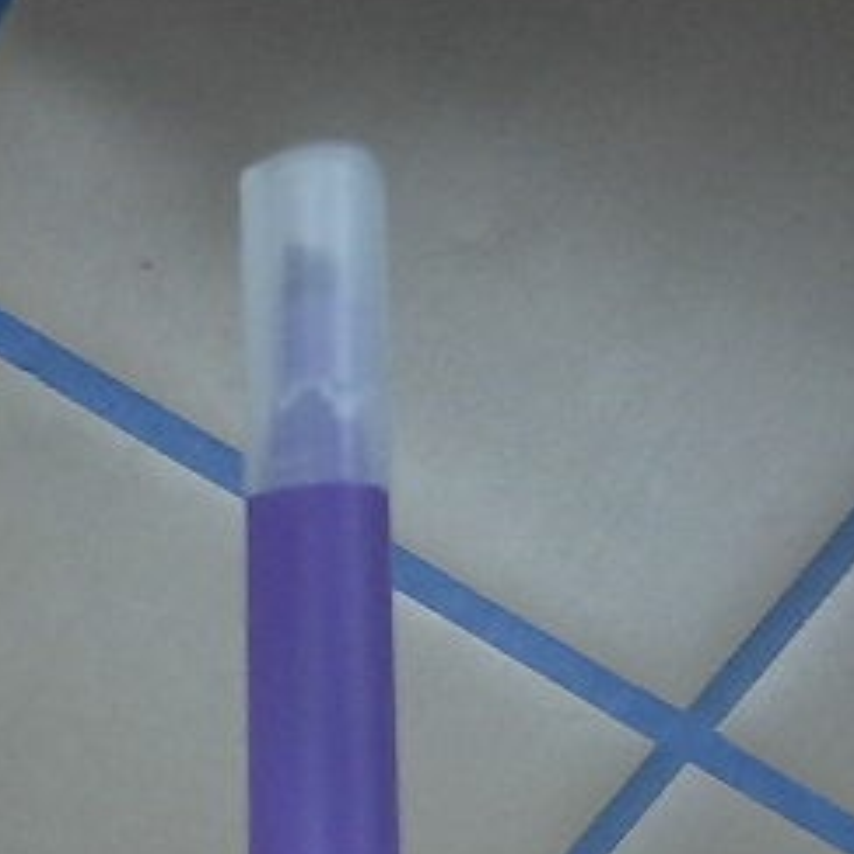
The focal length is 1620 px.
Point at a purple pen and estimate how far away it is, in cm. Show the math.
Pixel: (323, 705)
Opposite edges: (250, 790), (393, 786)
Size in pixels = √((393 - 250)² + (790 - 786)²) = 143 px
Physical size ≈ 1.4 cm
Distance = focal length × physical size / size in pixels = 1620 × 1.4 / 143 = 15.9 cm
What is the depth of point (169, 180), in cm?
35.8
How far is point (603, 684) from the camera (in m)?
0.409
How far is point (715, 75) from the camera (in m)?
0.350
